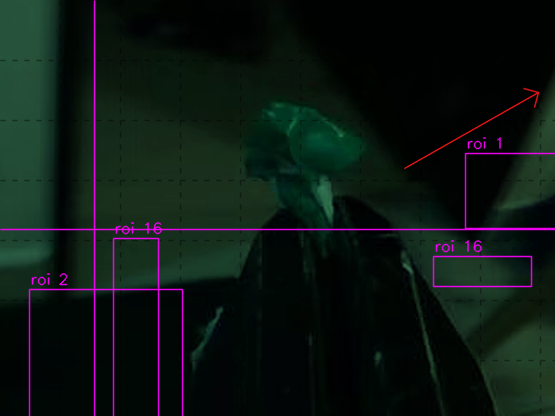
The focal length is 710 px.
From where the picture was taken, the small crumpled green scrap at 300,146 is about 89 mm away.
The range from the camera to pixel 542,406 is 1047 mm.
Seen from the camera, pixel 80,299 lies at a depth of 1019 mm.
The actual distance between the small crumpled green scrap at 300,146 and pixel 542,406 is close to 1070 mm.
